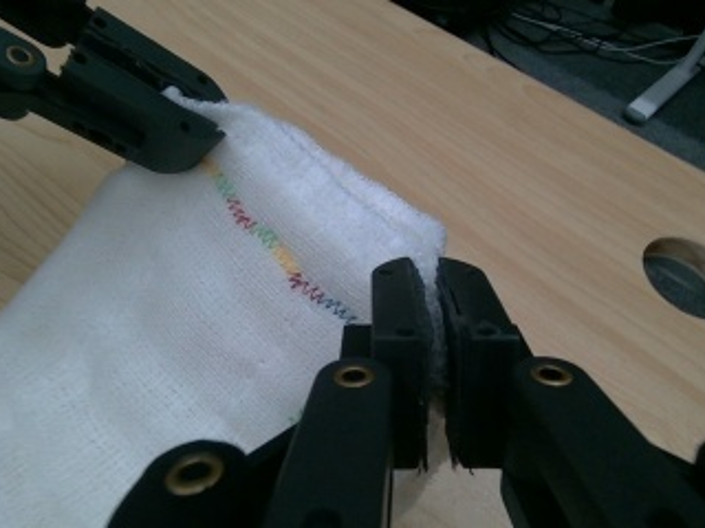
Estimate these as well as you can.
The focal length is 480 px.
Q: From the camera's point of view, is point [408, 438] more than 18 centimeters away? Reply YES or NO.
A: NO
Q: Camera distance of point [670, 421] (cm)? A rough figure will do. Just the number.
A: 18
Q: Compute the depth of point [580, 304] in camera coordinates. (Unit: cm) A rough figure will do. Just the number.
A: 21
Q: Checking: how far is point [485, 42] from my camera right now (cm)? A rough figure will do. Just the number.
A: 159
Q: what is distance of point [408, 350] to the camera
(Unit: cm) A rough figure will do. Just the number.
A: 7
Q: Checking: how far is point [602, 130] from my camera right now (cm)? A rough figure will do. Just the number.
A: 29
